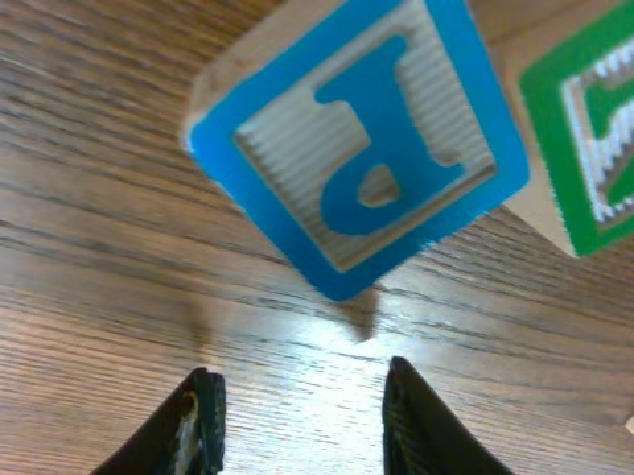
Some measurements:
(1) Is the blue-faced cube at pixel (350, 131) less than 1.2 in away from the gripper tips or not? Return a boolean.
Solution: false
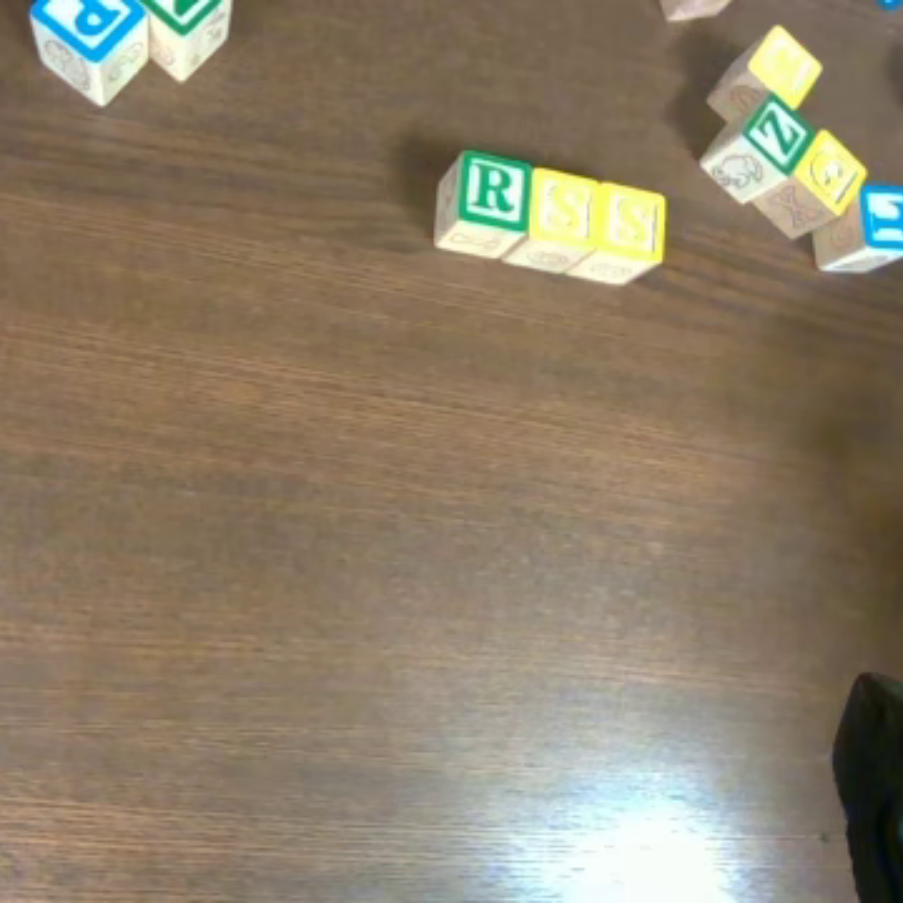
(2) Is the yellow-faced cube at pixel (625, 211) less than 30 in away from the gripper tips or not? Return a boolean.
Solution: true
